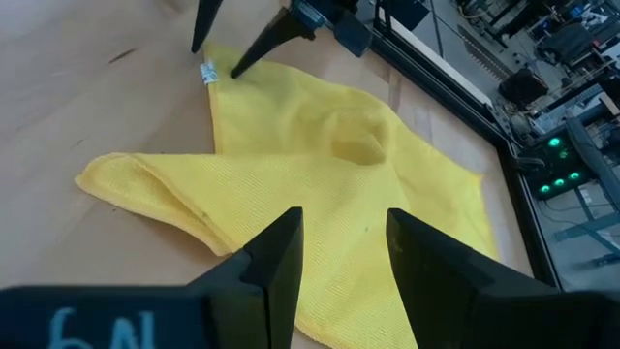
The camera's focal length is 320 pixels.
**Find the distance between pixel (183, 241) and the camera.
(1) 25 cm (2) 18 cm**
2

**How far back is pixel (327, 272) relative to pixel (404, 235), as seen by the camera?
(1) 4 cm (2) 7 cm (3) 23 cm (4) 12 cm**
4

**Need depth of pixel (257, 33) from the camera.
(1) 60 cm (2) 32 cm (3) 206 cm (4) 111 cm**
2

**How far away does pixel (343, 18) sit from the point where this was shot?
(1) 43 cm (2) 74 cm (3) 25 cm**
3

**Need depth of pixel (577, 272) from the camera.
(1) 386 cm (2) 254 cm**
2

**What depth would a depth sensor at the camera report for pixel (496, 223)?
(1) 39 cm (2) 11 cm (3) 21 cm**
1

